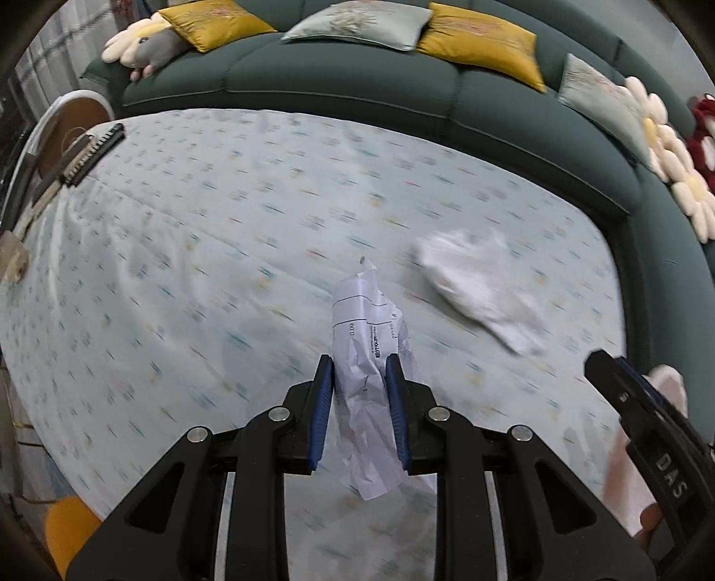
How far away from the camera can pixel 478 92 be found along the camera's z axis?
0.54 m

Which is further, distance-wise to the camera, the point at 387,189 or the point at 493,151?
the point at 493,151

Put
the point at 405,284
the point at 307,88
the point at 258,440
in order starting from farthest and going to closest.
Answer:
the point at 307,88
the point at 405,284
the point at 258,440

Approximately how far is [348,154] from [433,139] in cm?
50.7

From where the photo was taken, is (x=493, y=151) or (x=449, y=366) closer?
(x=449, y=366)

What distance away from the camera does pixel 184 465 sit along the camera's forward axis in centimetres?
5.2

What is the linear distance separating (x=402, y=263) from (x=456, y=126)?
0.59 m

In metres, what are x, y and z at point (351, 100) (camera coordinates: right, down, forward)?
(-0.019, -0.511, 0.614)

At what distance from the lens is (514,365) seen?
0.21 metres

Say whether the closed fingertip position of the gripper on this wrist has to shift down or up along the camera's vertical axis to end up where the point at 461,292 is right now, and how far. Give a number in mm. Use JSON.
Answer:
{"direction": "up", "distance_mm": 33}

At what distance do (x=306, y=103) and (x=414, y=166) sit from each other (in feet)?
1.83

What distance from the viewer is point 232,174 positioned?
0.28 m

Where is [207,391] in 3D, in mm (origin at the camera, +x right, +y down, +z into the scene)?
(-120, 80, 185)

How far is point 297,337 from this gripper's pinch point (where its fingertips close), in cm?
9.3

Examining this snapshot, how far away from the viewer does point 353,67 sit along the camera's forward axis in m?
0.56

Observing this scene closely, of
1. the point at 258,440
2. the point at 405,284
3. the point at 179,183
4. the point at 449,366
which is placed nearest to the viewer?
the point at 258,440

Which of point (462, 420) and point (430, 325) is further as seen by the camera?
point (430, 325)

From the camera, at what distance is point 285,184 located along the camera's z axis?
0.907 feet

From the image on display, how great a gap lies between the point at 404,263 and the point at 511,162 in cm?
64.0

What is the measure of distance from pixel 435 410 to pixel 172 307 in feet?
0.78

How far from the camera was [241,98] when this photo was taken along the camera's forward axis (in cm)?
65.2

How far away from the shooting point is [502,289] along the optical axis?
236mm

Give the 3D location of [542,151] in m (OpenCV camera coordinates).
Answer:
(0.497, -0.375, 0.550)

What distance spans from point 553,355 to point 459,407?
115mm

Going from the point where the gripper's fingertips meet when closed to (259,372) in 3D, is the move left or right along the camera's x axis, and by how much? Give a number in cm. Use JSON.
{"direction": "left", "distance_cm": 7.6}

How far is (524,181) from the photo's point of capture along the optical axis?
31.2cm

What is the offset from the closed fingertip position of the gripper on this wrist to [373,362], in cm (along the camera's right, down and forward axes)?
(0.7, -0.5, -1.7)
